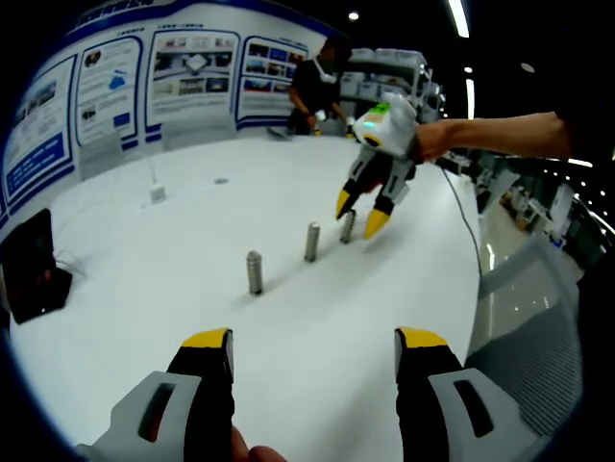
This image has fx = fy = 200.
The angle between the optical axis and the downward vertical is 56 deg.
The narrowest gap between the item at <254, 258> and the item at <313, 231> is 7.9 cm.
